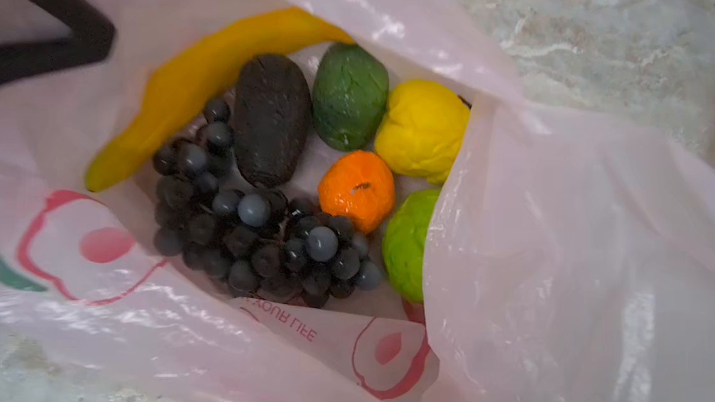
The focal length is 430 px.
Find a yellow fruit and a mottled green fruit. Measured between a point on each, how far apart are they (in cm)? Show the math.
Yellow fruit: at (421, 131), depth ≈ 28.2 cm
Mottled green fruit: at (353, 78), depth ≈ 28.7 cm
Offset in the image plane ≈ 5.7 cm
Depth offset = 28.7 - 28.2 = 0.5 cm
Straight-line distance = √(offset in the image plane² + depth offset²) = √(5.7² + 0.5²) = 5.7 cm
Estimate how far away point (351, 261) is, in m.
0.27
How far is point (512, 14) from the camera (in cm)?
40.7
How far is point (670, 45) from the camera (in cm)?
43.1
